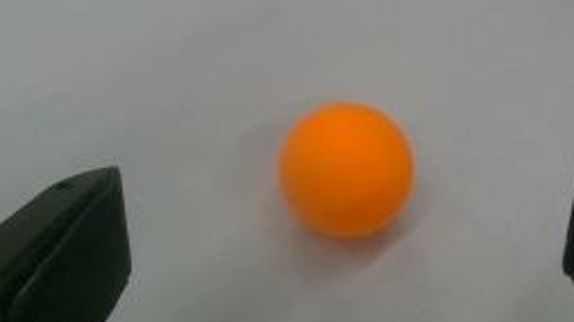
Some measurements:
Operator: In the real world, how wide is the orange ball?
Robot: 0.037m
